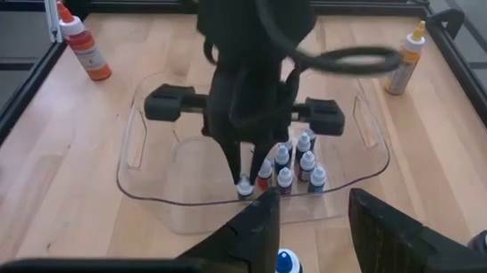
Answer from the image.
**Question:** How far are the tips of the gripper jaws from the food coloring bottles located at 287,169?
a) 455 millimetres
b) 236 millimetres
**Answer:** b) 236 millimetres

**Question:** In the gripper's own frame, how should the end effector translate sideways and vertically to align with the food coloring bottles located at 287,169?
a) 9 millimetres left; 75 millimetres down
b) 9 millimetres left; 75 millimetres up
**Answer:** a) 9 millimetres left; 75 millimetres down

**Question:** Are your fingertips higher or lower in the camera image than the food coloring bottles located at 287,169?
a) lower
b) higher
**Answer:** a) lower

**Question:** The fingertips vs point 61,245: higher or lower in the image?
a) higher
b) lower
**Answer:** a) higher

